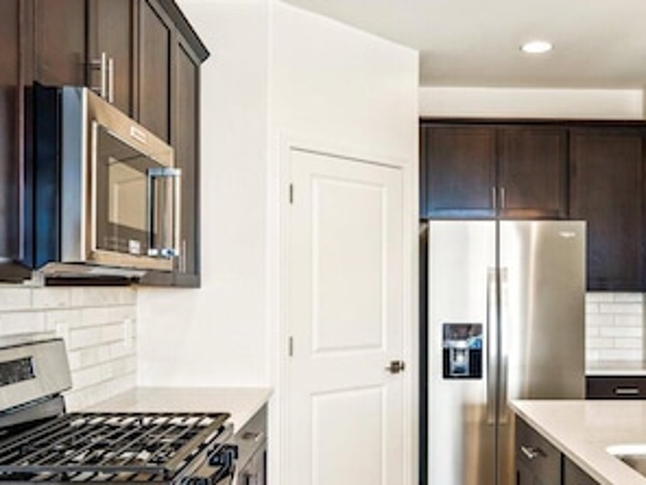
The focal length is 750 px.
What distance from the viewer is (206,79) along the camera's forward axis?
3.64 m

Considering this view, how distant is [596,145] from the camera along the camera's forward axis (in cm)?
470

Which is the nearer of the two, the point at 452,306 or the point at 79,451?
the point at 79,451

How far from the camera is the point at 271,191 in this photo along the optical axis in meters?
3.57

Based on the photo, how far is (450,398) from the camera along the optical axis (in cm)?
416

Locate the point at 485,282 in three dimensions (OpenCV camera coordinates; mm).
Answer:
(929, 232, 4210)

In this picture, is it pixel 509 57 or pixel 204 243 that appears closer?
pixel 204 243

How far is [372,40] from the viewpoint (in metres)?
4.11

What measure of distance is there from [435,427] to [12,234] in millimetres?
3023

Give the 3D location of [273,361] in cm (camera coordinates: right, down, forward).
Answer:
(-22, 56, 349)

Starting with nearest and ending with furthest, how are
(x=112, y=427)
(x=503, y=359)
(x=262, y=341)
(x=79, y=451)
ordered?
(x=79, y=451), (x=112, y=427), (x=262, y=341), (x=503, y=359)

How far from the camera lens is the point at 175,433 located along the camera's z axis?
2147 millimetres

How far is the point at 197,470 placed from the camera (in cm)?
190

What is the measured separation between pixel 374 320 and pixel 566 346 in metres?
1.15

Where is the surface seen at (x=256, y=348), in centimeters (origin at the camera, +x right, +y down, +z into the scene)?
(-30, 49, 349)

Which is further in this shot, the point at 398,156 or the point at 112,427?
the point at 398,156

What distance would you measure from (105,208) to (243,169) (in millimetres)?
1726

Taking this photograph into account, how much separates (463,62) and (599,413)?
8.54 feet

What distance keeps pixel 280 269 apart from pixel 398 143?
1.12 metres

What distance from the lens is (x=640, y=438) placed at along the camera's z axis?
2108 millimetres

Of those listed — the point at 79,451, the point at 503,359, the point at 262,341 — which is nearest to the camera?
the point at 79,451

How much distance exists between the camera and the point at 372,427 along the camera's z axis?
3907 millimetres

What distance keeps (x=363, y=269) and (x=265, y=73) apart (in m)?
1.07
